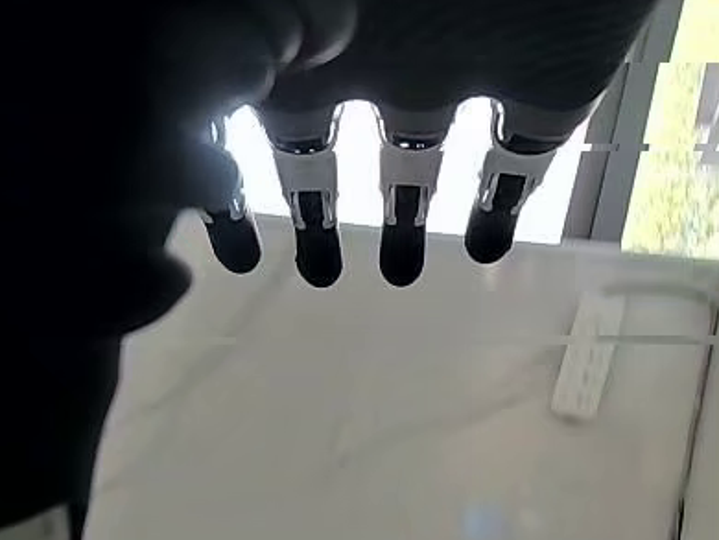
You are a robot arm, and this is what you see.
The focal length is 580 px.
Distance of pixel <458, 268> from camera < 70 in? yes
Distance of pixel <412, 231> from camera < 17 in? yes
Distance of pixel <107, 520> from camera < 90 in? yes
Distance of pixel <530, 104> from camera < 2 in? no
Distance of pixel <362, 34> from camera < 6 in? yes
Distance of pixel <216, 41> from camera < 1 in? no
